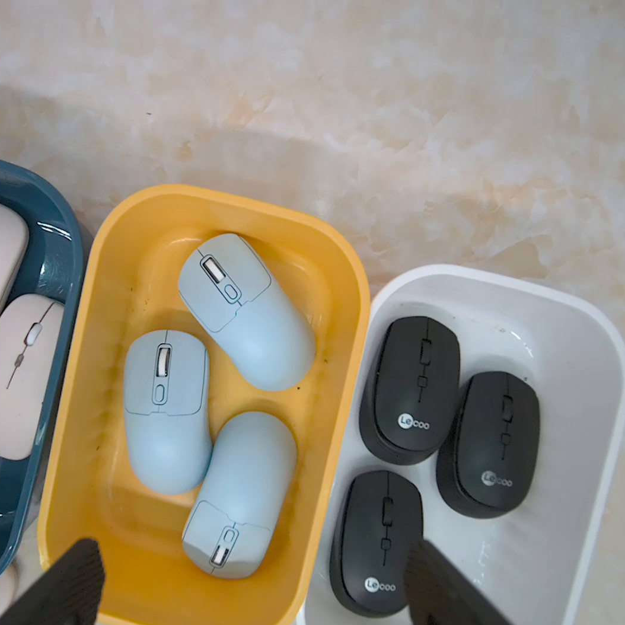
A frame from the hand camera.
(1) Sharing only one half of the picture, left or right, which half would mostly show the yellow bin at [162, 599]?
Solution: left
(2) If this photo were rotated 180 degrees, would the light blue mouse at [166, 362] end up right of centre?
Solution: yes
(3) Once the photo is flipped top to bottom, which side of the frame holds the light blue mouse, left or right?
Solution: left
